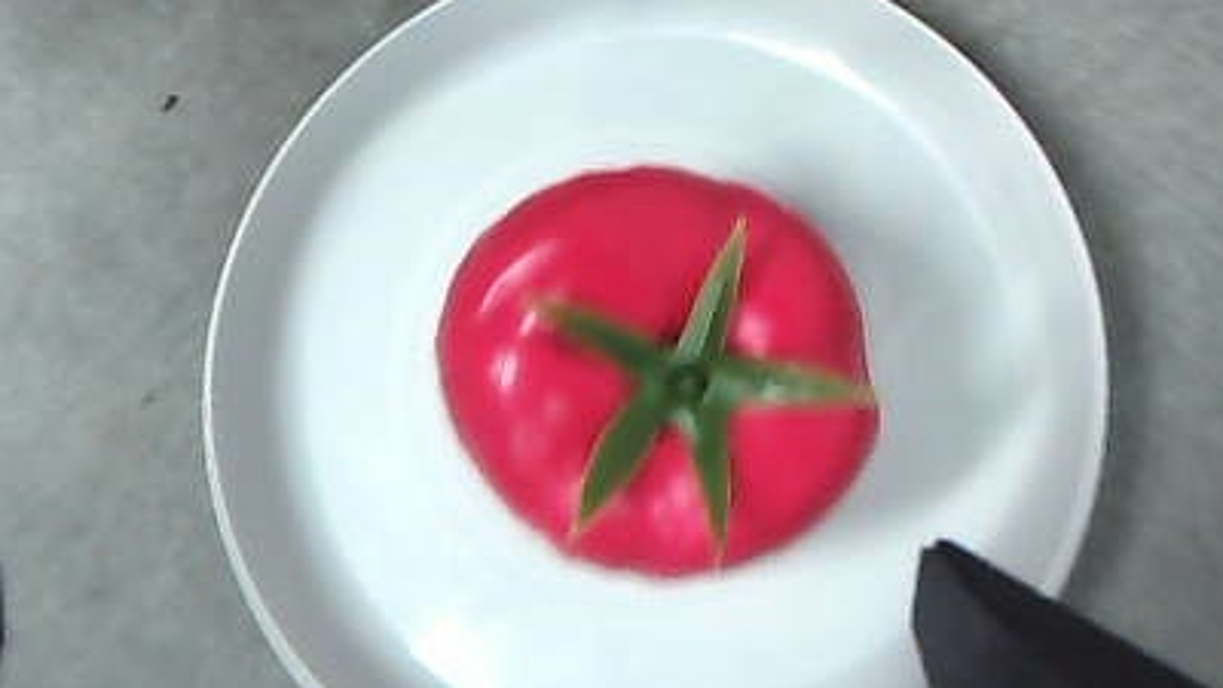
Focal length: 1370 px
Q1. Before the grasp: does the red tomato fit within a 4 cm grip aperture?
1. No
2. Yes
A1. 1.

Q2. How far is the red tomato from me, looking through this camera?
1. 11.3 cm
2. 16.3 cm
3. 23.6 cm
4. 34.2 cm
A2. 3.

